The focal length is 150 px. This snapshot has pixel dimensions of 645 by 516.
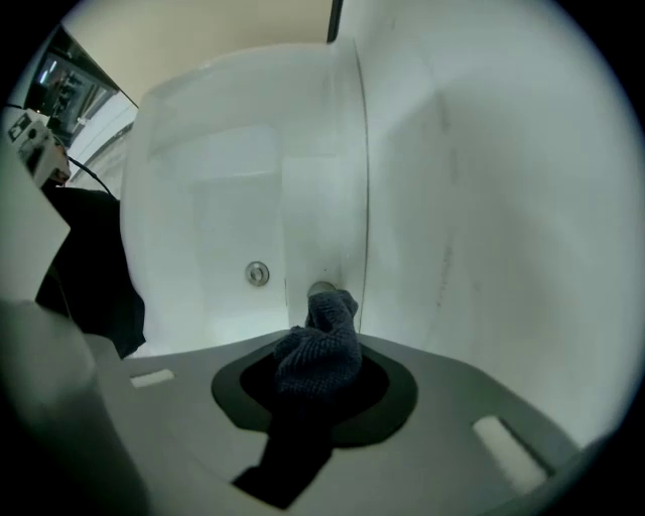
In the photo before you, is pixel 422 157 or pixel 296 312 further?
pixel 296 312

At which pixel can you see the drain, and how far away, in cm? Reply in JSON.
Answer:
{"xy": [259, 271], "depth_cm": 37.2}

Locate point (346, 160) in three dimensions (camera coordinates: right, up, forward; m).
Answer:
(0.042, 0.149, 0.217)

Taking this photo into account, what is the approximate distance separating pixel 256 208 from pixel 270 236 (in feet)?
0.240

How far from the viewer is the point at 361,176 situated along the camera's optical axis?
20.0cm

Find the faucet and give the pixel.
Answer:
[320, 288]

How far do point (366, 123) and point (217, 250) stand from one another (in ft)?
1.370

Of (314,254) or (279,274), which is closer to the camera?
(314,254)

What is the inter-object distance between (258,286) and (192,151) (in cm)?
36.3

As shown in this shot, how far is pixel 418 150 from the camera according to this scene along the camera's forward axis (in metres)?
0.098

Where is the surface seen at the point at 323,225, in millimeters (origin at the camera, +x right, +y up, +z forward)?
(5, 48, 247)

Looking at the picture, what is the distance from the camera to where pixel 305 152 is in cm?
22.9

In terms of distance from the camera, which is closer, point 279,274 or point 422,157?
point 422,157

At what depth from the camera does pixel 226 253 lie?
356 mm

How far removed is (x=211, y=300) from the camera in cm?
37.6

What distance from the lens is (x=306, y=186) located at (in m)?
0.240

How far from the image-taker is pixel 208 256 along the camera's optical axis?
35.4cm

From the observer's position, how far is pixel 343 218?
23.6 cm

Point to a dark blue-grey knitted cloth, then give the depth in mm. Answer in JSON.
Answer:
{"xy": [320, 351], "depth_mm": 68}

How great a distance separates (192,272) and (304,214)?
1.195ft
